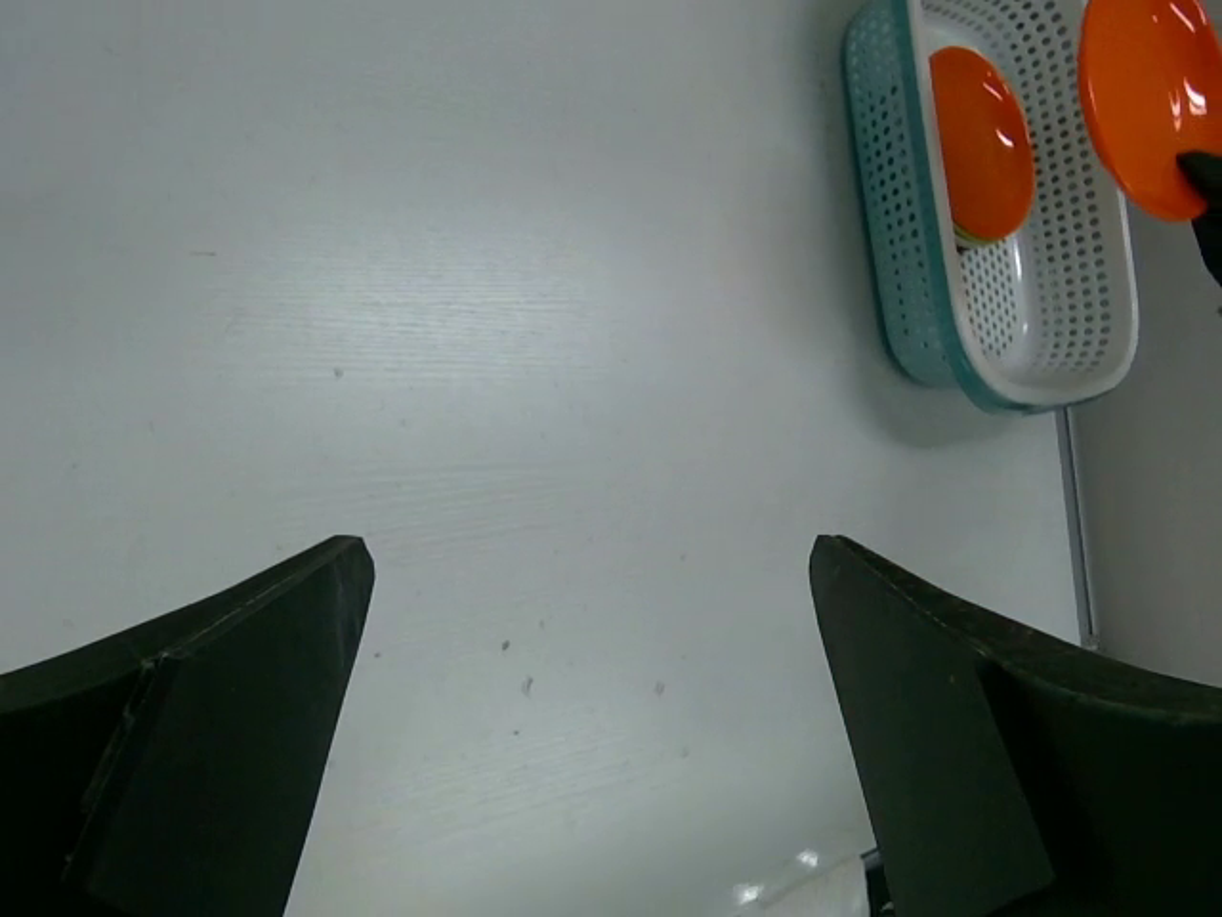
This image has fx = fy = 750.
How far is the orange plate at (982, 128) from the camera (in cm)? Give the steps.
Real size: about 14.3 cm
Opposite edges: (972, 52), (999, 237)
Size in pixels = sqrt((999 - 972)^2 + (237 - 52)^2) = 187 px
Distance = focal length * real size / size in pixels = 750 * 14.3 / 187 = 57.4 cm
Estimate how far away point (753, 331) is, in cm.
52.0
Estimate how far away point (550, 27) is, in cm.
45.6
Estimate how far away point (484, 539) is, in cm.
41.5
